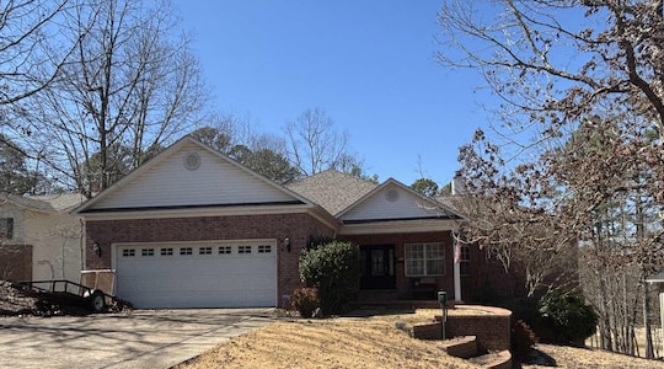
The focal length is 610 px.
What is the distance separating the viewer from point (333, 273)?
16.8 metres

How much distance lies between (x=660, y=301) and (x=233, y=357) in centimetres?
3021

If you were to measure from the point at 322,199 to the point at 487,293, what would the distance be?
736 centimetres

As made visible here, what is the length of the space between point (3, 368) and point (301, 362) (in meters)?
4.16

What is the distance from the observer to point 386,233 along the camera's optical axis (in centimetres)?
2199

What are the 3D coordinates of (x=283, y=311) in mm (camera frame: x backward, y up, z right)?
(-16970, -3505, -1337)

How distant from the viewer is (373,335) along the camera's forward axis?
1267cm

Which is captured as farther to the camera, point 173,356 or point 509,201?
point 509,201

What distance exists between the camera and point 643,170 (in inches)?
420

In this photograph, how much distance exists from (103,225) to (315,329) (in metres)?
9.74

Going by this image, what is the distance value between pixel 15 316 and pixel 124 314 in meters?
2.67

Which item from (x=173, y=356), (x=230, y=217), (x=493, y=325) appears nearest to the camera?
(x=173, y=356)

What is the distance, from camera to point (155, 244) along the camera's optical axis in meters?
18.9

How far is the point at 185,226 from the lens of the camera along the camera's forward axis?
18787 mm

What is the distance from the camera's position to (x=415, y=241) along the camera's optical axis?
2279 centimetres

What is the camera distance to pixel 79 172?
79.2ft

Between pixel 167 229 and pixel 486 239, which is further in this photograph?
pixel 167 229

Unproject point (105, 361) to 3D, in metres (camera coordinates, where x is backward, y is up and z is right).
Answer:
(-8.88, -2.54, -3.26)

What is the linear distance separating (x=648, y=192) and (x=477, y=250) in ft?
43.0

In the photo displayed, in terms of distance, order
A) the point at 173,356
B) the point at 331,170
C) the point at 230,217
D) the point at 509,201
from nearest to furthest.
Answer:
the point at 173,356 < the point at 509,201 < the point at 230,217 < the point at 331,170

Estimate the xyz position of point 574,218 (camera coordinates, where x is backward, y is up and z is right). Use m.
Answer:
(-10.70, -0.59, 4.24)

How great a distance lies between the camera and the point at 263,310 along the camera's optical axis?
57.4 feet
